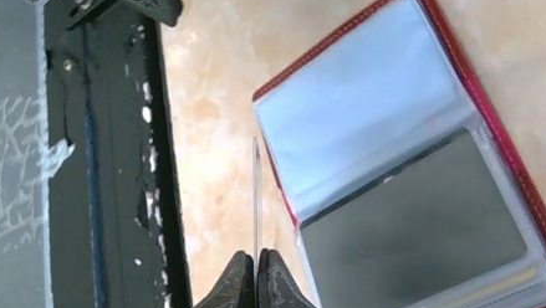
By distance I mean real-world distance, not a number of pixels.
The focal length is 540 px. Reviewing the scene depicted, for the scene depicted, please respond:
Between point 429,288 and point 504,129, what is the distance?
0.068 meters

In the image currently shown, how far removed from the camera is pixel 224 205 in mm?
296

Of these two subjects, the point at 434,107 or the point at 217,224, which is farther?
the point at 217,224

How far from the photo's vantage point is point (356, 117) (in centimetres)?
24.0

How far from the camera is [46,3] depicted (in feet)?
1.490

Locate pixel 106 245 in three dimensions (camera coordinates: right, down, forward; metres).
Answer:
(-0.110, 0.061, 0.352)

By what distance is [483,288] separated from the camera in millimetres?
185

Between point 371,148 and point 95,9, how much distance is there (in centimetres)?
26.2

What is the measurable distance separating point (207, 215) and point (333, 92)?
0.345 feet

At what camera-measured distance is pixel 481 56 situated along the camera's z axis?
8.71 inches

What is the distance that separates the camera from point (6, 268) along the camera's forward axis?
0.421m

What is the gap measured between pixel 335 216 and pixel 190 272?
0.357ft

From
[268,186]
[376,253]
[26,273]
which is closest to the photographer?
[376,253]

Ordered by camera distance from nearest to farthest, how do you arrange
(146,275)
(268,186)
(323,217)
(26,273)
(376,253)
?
(376,253) → (323,217) → (268,186) → (146,275) → (26,273)

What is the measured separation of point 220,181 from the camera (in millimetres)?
301

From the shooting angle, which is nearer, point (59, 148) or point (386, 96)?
point (386, 96)

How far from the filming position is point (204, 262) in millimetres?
297

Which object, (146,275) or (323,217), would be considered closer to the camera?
(323,217)

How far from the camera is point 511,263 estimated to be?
0.594 feet

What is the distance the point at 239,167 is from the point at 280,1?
93 millimetres

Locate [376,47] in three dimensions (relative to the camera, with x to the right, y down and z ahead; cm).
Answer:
(4.5, -4.7, 24.0)

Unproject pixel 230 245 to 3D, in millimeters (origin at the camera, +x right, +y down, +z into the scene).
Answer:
(-23, 50, 288)

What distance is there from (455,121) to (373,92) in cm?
4.0
